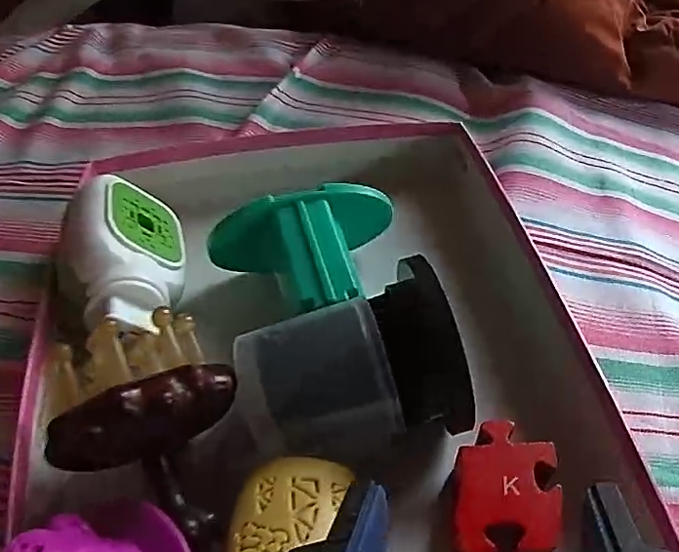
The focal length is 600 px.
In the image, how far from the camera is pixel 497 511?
0.163m

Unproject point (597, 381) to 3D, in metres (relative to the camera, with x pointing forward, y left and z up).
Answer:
(0.181, -0.084, -0.034)

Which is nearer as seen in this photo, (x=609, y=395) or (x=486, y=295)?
(x=609, y=395)

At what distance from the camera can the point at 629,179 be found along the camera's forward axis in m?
0.319

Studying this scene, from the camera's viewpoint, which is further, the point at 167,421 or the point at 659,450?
the point at 659,450

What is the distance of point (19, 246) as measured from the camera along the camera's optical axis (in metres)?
0.286

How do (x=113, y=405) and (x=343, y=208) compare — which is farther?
(x=343, y=208)

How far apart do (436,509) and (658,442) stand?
9.0 cm

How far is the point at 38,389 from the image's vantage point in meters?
0.191

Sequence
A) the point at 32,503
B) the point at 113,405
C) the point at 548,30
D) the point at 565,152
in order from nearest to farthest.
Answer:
the point at 113,405
the point at 32,503
the point at 565,152
the point at 548,30

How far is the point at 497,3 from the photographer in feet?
1.212

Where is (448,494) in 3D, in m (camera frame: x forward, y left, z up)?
(0.183, -0.034, -0.071)

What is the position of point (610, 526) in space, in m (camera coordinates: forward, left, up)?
(0.089, -0.046, -0.043)

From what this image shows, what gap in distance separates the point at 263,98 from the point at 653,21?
0.990 feet

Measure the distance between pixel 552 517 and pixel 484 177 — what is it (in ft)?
0.512

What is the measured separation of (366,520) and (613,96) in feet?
1.272

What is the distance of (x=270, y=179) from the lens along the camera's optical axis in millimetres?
291

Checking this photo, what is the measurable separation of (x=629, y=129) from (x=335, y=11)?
0.781 feet

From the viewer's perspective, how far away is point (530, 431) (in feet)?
0.649

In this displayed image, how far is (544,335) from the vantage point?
212 millimetres

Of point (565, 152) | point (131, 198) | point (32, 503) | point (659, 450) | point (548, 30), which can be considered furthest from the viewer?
point (548, 30)

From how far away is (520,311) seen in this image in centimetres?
22.9

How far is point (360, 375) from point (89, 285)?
4.06 inches
